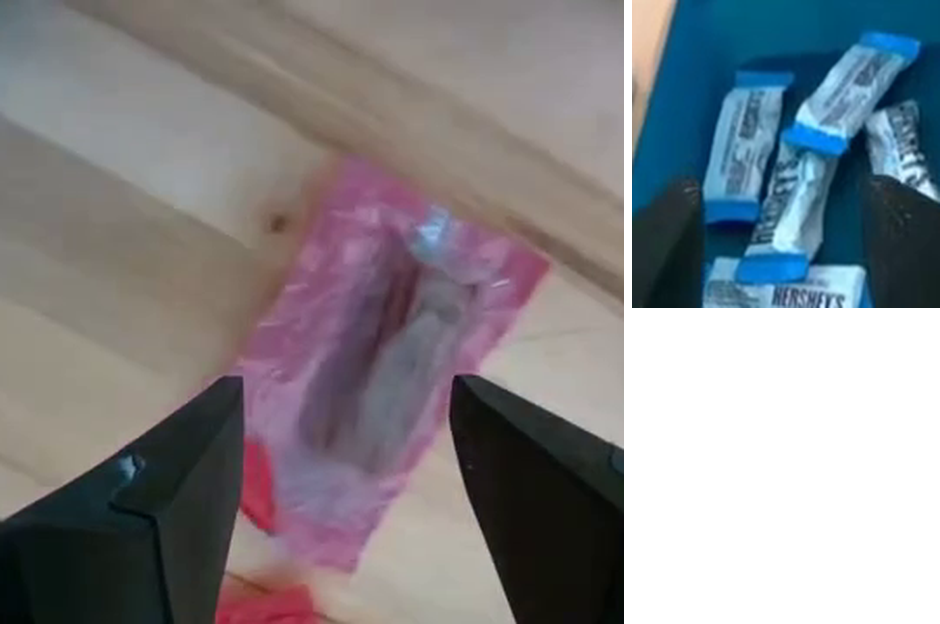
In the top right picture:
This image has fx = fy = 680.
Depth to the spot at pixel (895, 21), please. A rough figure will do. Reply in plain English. From the viewpoint of this photo, the spot at pixel (895, 21) is 360mm away.
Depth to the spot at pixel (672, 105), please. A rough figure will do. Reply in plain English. From the viewpoint of this photo, the spot at pixel (672, 105) is 321mm away.
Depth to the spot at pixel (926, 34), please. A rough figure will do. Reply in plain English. From the viewpoint of this photo, the spot at pixel (926, 34) is 364mm away.
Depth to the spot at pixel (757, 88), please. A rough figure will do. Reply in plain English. From the viewpoint of this photo, the spot at pixel (757, 88) is 362mm away.
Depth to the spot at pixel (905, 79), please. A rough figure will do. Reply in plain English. From the viewpoint of this photo, the spot at pixel (905, 79) is 361mm away.
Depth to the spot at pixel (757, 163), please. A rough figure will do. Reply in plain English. From the viewpoint of this photo, the spot at pixel (757, 163) is 336mm away.
